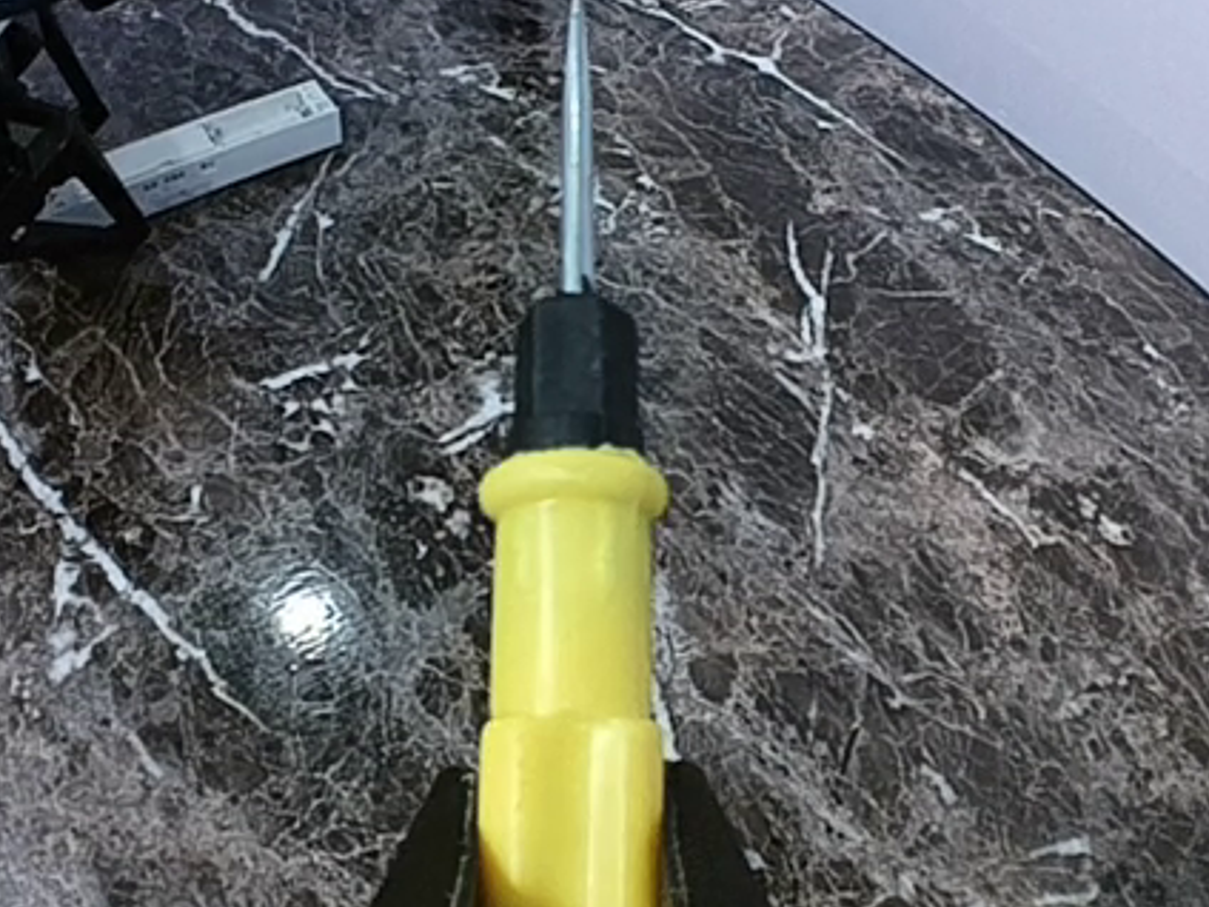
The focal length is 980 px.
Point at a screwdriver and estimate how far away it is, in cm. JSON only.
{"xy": [571, 748], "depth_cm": 7.8}
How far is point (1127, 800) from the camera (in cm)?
25.8
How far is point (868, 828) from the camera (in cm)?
25.5
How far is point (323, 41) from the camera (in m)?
0.51
